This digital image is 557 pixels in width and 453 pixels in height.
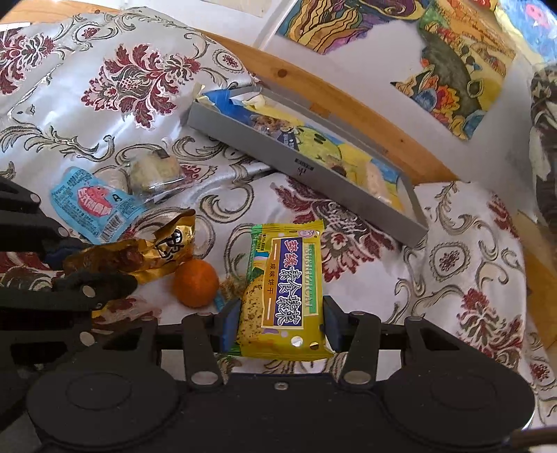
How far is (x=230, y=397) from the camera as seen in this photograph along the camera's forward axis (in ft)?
0.162

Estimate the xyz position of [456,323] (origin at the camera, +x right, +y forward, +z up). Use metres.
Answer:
(0.178, 0.211, -0.085)

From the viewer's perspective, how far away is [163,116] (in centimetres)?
29.8

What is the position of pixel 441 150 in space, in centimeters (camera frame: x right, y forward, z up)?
(38.8, 52.0, 21.9)

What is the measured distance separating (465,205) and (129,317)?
0.486 metres

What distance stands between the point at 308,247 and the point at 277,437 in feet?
0.441

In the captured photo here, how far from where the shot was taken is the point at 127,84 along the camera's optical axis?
10.51 inches

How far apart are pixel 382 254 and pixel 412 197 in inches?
7.44

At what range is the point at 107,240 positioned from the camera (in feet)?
0.598

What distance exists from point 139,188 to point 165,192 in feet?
0.081

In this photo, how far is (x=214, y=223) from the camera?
9.16 inches

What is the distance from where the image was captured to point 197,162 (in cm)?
29.4

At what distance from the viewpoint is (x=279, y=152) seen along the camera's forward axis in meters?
0.298

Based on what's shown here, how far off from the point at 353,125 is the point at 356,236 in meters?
0.317

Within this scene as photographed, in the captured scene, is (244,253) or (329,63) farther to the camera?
(329,63)

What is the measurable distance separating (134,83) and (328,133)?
0.375 meters

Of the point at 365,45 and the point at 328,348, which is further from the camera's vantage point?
the point at 365,45

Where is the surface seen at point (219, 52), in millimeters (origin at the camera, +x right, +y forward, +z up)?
(-114, 375, 342)

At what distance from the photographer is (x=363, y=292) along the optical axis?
0.254 metres

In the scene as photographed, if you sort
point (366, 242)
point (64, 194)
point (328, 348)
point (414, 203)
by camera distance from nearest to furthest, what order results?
1. point (328, 348)
2. point (64, 194)
3. point (366, 242)
4. point (414, 203)

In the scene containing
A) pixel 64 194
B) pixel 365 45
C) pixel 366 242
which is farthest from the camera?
pixel 365 45

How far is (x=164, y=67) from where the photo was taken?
0.997 feet

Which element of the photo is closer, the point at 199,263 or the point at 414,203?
the point at 199,263
